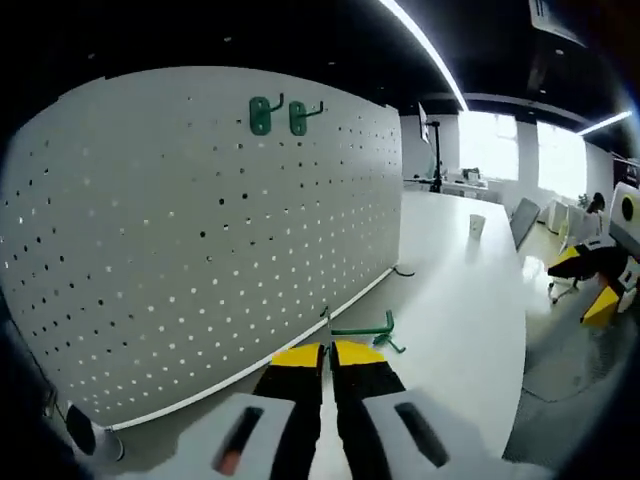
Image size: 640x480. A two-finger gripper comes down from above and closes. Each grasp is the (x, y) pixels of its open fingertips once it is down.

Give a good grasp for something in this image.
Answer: [[375, 340], [385, 322]]

